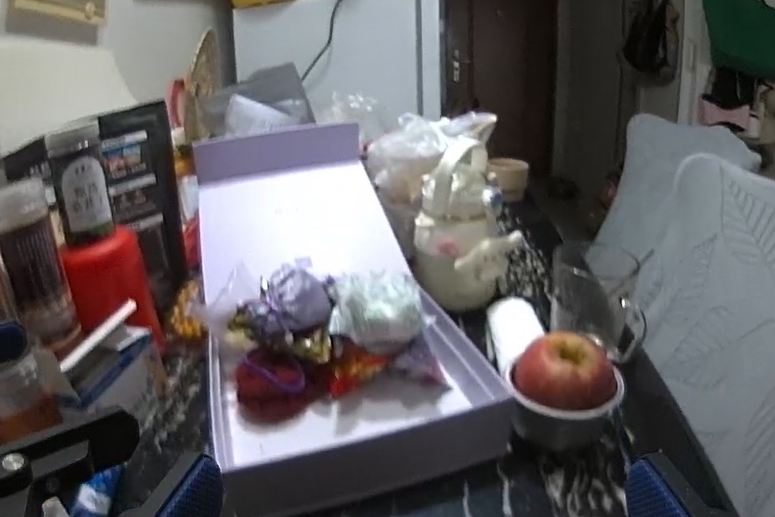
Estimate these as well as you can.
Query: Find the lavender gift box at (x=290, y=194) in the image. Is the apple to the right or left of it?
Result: right
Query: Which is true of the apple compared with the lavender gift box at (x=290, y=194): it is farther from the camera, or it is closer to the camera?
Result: closer
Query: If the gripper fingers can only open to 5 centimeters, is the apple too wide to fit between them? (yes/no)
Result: yes
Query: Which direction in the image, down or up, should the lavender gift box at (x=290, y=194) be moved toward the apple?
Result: down
